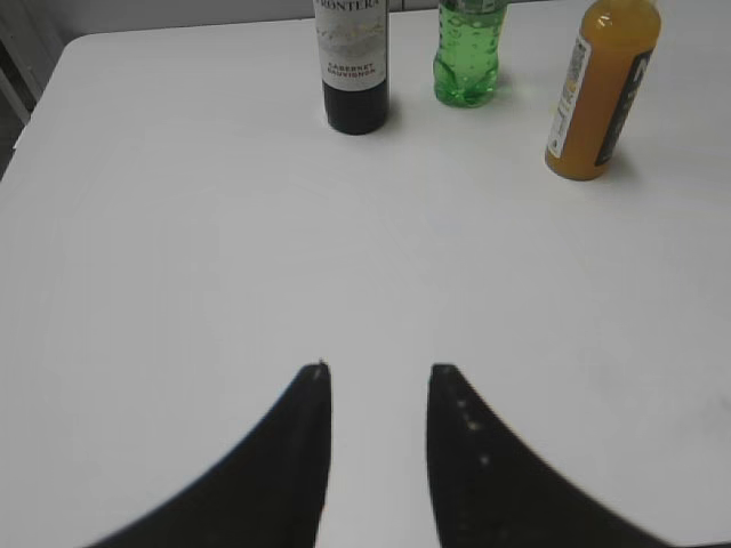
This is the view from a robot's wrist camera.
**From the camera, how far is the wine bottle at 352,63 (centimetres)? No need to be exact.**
Depth: 49 centimetres.

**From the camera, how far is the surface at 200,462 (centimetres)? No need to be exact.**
Depth: 35 centimetres.

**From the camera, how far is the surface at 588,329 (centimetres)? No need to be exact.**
Depth: 39 centimetres.

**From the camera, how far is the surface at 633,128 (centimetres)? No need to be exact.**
Depth: 52 centimetres.

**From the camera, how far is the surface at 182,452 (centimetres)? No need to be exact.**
Depth: 35 centimetres.

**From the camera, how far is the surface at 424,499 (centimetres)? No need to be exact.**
Depth: 33 centimetres.

